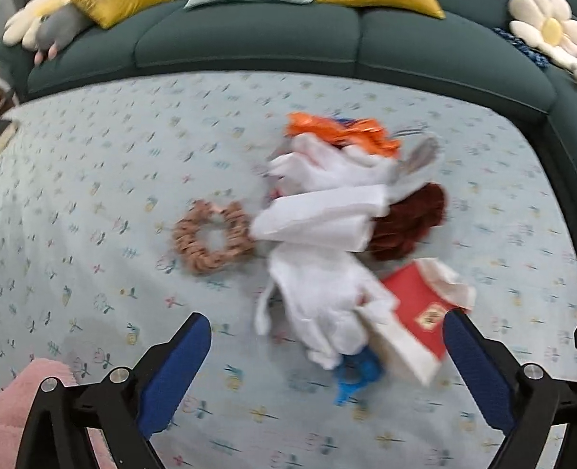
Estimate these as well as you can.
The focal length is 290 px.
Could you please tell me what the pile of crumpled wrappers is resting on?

The pile of wrappers is resting on a pale cloth with a floral pattern.

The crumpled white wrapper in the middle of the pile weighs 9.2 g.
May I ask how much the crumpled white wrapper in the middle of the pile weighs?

The crumpled white wrapper weighs 9.2 g.

By how much does the camera's distance to point 334,108 exceed its distance to the orange wrapper seen at 338,130?

Approximately 9.2 cm

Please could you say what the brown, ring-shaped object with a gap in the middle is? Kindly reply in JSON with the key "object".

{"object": "brown fuzzy ring, possibly a hair scrunchie"}

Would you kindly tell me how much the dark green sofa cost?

Sorry, the photo can't show that.

depth from camera for the flowered cloth seen at 86,214

Approximately 28.2 cm

Which one is less deep in the scene, point 316,394 or the spot seen at 411,221?

Point 316,394

